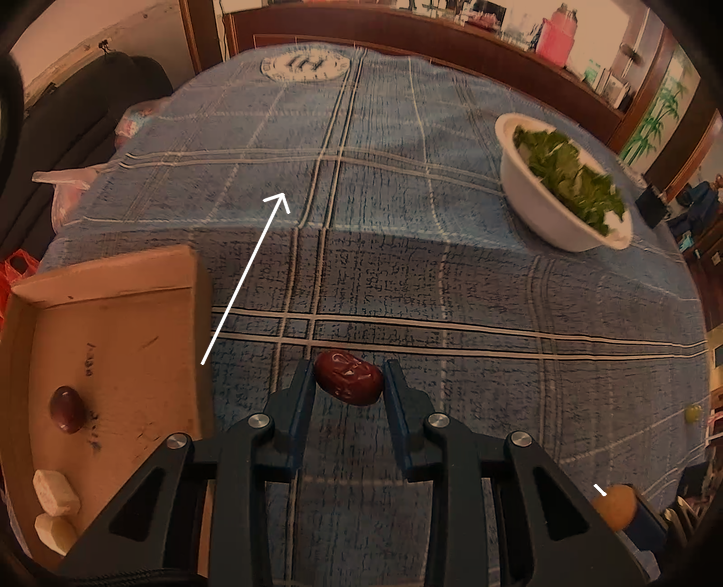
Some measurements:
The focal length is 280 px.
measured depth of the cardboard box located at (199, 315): 5 inches.
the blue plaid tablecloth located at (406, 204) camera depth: 7 inches.
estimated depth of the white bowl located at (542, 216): 6 inches.
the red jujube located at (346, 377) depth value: 4 inches.
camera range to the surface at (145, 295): 6 inches.
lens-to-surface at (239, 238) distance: 6 inches.
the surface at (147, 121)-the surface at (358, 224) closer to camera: The surface at (358, 224).
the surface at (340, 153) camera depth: 8 inches.
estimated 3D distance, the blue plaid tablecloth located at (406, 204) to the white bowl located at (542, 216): 4 inches.
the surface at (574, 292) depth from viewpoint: 6 inches.
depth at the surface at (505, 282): 6 inches.
